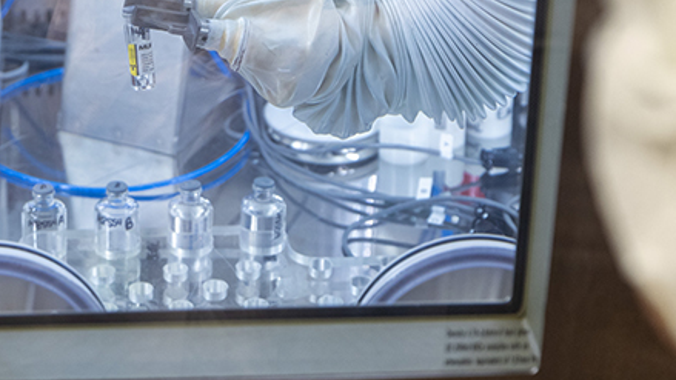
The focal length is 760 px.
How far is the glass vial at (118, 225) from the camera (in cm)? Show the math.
Opposite edges: (118, 180), (118, 259)
Real span ~ 7.0 cm
Span in pixels = 259 - 180 = 79 px
Depth = focal length * real span / span in pixels = 760 * 7.0 / 79 = 67.3 cm
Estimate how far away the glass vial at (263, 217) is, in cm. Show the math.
Opposite edges: (264, 176), (261, 257)
Real span ~ 7.6 cm
Span in pixels = sqrt((264 - 261)**2 + (257 - 176)**2) = 81 px
Depth = focal length * real span / span in pixels = 760 * 7.6 / 81 = 71.3 cm
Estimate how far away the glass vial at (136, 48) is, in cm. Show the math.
Opposite edges: (134, 7), (144, 90)
Real span ~ 6.7 cm
Span in pixels = sqrt((144 - 134)**2 + (90 - 7)**2) = 84 px
Depth = focal length * real span / span in pixels = 760 * 6.7 / 84 = 60.6 cm
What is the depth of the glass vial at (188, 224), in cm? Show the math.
Opposite edges: (192, 179), (192, 258)
Real span ~ 7.1 cm
Span in pixels = 258 - 179 = 79 px
Depth = focal length * real span / span in pixels = 760 * 7.1 / 79 = 68.3 cm
